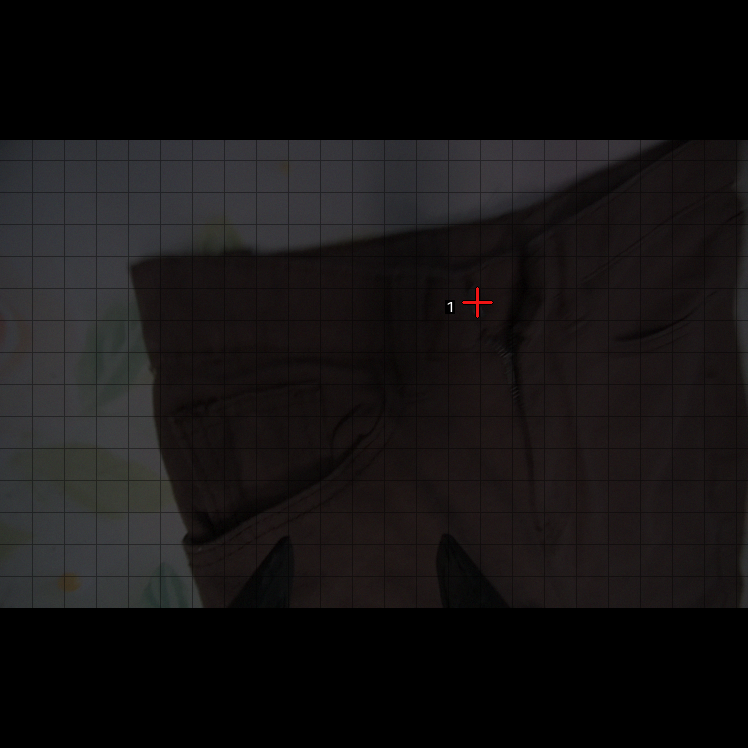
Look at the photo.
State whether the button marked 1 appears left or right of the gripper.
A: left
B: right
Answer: B
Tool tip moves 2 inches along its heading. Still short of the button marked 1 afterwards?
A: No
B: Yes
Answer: B
